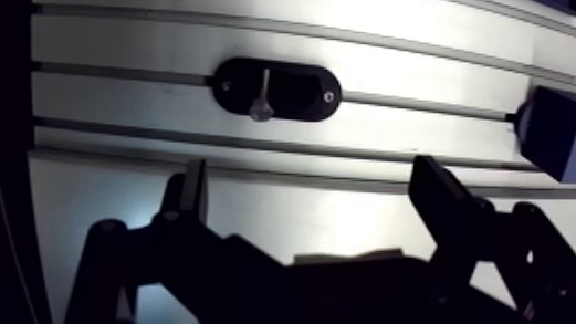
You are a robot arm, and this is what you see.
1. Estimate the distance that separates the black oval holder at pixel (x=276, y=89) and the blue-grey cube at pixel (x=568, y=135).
Around 26.9 cm.
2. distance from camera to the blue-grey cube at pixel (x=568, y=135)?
Close to 29.1 cm.
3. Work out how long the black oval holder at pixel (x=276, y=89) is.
It's about 11.2 cm long.
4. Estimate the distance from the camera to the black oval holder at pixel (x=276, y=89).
33.2 cm.
